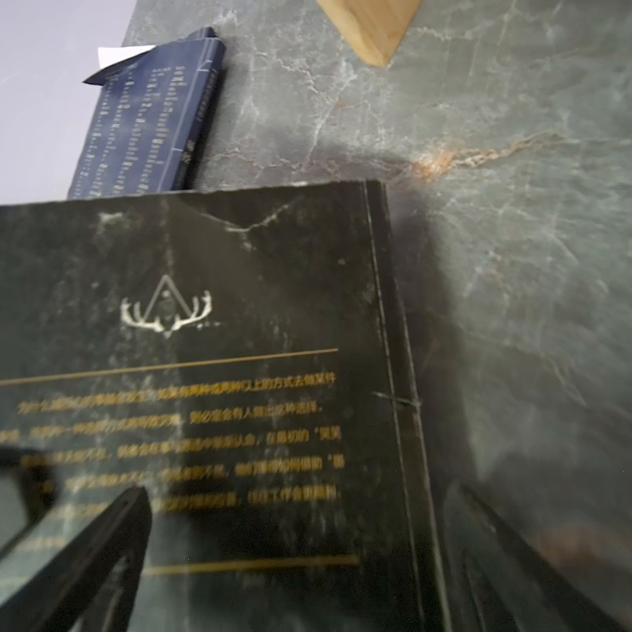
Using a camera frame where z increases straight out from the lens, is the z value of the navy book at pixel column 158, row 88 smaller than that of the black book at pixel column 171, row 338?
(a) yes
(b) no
b

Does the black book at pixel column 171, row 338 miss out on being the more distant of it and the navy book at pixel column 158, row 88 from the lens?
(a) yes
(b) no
a

